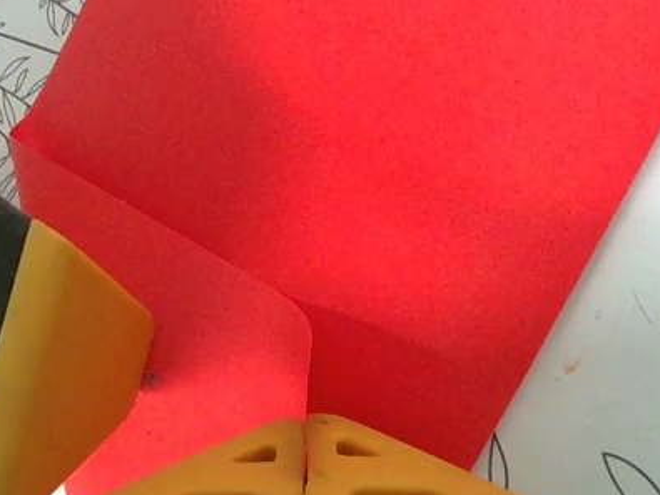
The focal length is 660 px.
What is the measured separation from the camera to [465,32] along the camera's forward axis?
0.093m

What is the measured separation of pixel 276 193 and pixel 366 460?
0.041m

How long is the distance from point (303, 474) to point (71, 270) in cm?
3.5

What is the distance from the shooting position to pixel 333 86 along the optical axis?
0.099 m

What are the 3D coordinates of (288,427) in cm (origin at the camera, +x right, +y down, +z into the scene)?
(-0.6, 2.4, 8.9)

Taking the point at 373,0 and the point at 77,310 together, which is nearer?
the point at 77,310

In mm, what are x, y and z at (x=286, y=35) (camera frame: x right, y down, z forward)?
(-7, -33, 101)

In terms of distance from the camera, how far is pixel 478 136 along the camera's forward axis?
92mm

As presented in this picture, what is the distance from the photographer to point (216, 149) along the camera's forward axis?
0.104m

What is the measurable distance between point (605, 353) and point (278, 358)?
0.045 meters

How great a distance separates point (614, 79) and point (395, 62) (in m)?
0.030

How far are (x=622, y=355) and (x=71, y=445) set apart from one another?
69mm

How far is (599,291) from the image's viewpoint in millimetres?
88

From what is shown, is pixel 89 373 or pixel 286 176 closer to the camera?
pixel 89 373

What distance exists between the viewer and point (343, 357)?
0.096m

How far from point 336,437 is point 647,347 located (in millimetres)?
41

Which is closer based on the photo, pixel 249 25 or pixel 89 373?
pixel 89 373

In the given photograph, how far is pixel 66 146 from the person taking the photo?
0.115 m

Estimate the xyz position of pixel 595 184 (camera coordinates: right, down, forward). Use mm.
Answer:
(35, -8, 87)

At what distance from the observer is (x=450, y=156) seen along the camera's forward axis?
0.304ft

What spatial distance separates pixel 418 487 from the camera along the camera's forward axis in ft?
0.243
